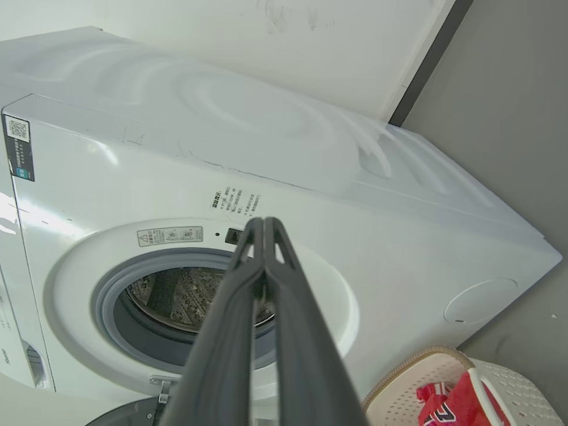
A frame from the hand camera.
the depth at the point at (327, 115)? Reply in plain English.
The estimated depth of the point at (327, 115) from the camera is 66.8 cm.
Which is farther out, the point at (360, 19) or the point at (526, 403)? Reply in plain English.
In this photo, of the point at (360, 19) and the point at (526, 403), the more distant one is the point at (360, 19).
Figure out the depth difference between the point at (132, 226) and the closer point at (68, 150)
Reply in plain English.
Relative to the point at (68, 150), the point at (132, 226) is further back by 8.0 cm.
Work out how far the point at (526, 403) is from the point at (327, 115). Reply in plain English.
The point at (327, 115) lies at a distance from the point at (526, 403) of about 58.9 cm.
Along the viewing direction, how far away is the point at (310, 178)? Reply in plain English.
The distance between the lens and the point at (310, 178) is 34.5 cm.
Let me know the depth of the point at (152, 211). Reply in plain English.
In camera coordinates, the point at (152, 211) has a depth of 31.1 cm.
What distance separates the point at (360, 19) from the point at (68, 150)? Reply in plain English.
Straight-line distance, the point at (360, 19) to the point at (68, 150): 79.1 cm.
